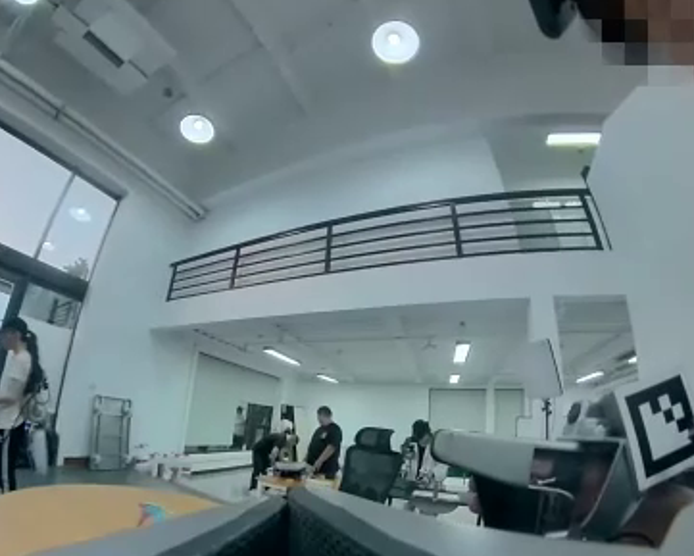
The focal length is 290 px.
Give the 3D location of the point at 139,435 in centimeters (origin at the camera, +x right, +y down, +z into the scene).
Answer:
(-316.0, 234.0, 326.2)

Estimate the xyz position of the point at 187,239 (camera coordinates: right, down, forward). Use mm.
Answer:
(-2887, -822, 4927)

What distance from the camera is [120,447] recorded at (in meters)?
2.850

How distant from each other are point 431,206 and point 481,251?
75.3 cm

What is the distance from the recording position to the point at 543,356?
1752 mm

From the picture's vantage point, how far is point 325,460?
9.928ft

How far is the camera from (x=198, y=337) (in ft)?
16.187

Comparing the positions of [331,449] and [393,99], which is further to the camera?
[393,99]

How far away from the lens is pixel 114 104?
11.646 feet

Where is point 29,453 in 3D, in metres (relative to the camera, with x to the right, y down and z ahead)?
(-3.529, 1.796, 1.637)

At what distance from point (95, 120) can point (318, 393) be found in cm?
704.0

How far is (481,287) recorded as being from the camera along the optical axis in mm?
2684

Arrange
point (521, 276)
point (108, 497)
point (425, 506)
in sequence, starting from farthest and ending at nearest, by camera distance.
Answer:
point (521, 276)
point (425, 506)
point (108, 497)

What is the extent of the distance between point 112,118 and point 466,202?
16.755 ft

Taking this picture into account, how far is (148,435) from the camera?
3.427 m

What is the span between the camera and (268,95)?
4.297 m

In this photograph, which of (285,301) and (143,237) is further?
(143,237)

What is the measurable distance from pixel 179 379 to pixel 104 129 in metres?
4.373

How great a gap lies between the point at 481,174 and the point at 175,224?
191.72 inches

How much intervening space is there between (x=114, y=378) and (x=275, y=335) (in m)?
2.657

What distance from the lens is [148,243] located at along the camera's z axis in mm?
4224

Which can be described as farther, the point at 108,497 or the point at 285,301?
the point at 285,301

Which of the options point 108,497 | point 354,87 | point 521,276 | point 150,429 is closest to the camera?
point 108,497
